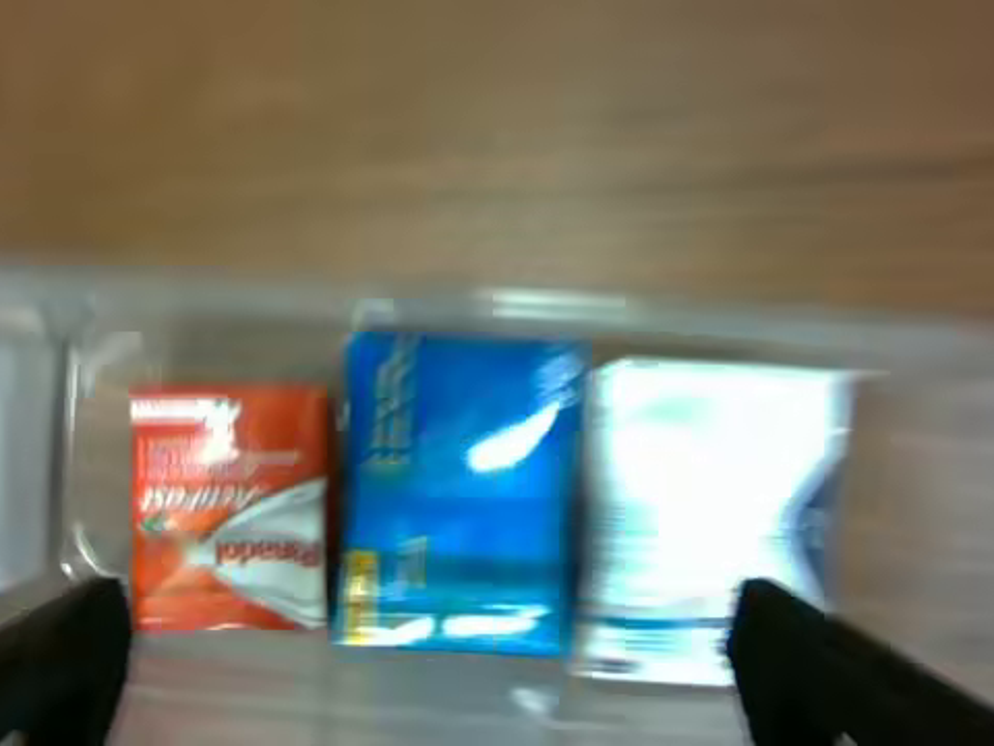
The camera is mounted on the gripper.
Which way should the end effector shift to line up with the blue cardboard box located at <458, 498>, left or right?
right
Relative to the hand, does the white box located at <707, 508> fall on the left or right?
right
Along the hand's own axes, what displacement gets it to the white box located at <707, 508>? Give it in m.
right: 0.094; down: 0.062; forward: 0.111
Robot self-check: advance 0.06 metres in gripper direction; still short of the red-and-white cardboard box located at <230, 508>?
Yes
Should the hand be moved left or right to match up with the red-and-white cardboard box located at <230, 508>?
left
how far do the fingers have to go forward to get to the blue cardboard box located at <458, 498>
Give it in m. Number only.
0.121
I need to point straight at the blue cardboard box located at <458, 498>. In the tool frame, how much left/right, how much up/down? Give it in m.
right: 0.012; down: 0.065
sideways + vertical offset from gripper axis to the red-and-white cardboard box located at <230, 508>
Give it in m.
left: 0.066; down: 0.069
